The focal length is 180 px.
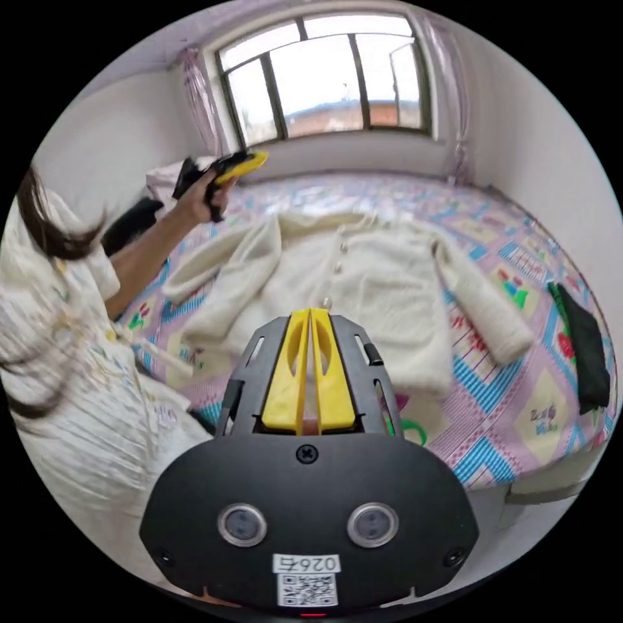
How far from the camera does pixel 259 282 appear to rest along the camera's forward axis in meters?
0.425

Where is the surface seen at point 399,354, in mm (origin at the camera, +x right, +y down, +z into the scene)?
(144, 63, 282)

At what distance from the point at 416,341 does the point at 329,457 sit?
298 mm

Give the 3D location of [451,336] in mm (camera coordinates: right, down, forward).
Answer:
(271, 39, 297)

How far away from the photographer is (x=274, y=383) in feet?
0.239

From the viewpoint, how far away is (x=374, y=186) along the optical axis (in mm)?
946

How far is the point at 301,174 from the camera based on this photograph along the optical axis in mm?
1500

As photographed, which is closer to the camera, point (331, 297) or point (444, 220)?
point (331, 297)

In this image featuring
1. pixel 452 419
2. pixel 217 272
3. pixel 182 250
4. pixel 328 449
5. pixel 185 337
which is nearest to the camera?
pixel 328 449

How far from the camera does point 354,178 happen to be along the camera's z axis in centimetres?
114.5

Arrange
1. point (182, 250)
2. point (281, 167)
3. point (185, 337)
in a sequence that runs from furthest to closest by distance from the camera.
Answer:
point (281, 167), point (182, 250), point (185, 337)

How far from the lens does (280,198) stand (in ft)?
3.245

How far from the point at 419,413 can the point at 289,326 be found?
269mm

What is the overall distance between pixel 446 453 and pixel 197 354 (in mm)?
520

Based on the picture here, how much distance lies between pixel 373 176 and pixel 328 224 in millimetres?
1076

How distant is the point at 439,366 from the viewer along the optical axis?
0.784ft

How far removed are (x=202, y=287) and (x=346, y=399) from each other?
58.2 cm

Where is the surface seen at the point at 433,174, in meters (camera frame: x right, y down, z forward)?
(1.154, -1.364, 1.199)

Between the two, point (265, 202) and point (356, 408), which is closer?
point (356, 408)

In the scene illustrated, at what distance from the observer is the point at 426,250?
40.0cm

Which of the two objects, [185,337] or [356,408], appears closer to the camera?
[356,408]

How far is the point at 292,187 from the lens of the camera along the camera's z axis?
1.154 metres

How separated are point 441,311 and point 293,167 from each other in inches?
79.21
